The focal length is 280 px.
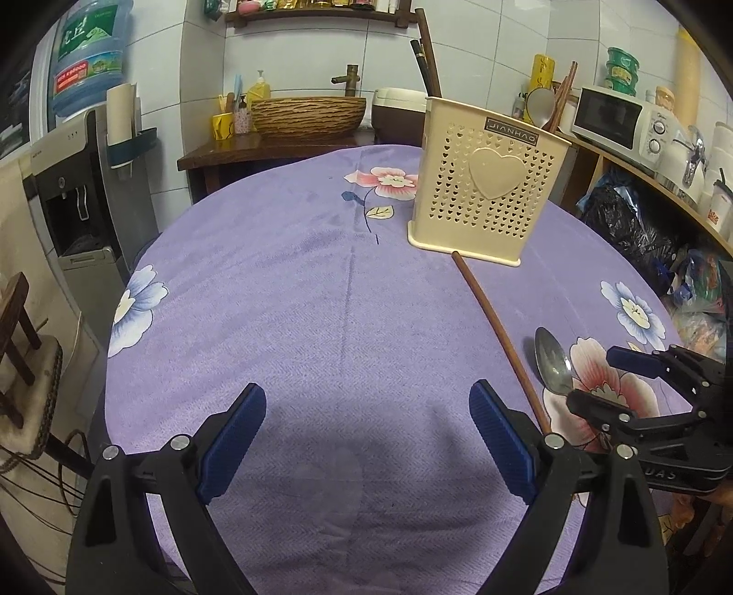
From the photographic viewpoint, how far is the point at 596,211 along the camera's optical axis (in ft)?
1.951

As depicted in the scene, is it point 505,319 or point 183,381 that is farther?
point 505,319

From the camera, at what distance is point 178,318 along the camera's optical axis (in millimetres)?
182

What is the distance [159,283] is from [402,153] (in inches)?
20.71

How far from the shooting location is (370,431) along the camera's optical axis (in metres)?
0.143

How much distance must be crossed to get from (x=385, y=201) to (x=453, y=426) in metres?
0.305

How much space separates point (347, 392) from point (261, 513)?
8.5cm

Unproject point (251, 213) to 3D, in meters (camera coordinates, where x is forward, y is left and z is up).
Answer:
(0.312, 0.142, 0.115)

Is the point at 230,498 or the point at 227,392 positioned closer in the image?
the point at 230,498

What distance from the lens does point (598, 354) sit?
197mm

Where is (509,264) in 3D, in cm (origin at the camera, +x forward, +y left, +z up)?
(28.2, -15.8, 4.8)

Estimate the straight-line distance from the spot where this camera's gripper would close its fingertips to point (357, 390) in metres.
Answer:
0.034

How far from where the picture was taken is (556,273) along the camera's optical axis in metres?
0.288

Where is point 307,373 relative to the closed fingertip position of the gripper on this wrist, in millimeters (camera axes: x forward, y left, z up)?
(35, 36, -6)

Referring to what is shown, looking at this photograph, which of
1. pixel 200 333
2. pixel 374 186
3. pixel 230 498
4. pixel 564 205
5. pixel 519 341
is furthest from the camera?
pixel 564 205

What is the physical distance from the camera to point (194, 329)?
177 mm

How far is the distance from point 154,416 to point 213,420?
0.094 meters

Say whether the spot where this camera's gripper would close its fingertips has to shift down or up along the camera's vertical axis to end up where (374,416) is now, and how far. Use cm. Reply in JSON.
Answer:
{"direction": "down", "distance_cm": 2.6}

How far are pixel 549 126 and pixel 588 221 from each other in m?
0.653

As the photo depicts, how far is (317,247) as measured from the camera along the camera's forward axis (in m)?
0.264

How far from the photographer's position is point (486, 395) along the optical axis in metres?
0.097

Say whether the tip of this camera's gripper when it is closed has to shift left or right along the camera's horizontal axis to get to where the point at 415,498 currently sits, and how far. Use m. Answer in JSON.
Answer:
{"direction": "right", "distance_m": 0.024}

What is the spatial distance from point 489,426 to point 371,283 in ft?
0.531

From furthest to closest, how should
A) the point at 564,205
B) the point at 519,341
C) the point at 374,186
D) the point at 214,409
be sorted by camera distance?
the point at 564,205
the point at 374,186
the point at 519,341
the point at 214,409

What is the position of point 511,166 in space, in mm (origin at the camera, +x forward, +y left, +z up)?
(209, -132, 128)

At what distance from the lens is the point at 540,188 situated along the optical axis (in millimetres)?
220

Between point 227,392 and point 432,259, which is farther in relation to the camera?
point 432,259
